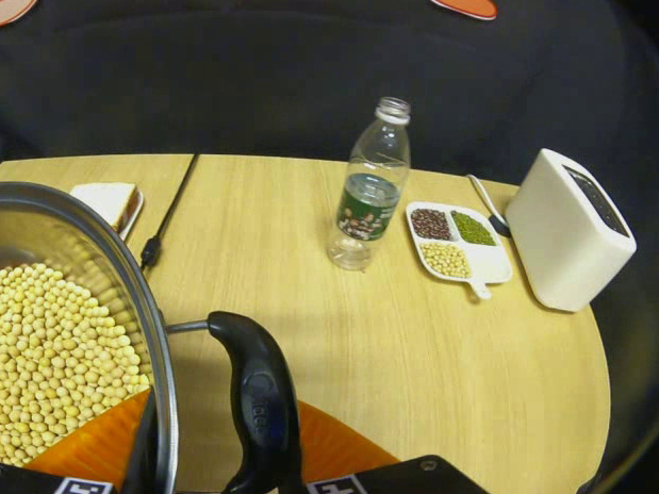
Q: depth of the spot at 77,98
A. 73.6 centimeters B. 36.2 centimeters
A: B.
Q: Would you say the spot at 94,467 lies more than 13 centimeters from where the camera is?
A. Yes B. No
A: B.
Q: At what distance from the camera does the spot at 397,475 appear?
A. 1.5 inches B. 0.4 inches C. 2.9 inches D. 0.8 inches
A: C.
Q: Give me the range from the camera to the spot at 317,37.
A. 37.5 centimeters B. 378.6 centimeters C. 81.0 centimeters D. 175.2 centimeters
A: A.
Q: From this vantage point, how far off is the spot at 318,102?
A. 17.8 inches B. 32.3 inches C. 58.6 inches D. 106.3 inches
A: A.
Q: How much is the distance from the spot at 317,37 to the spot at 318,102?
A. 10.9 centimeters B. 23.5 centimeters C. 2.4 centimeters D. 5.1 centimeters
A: A.
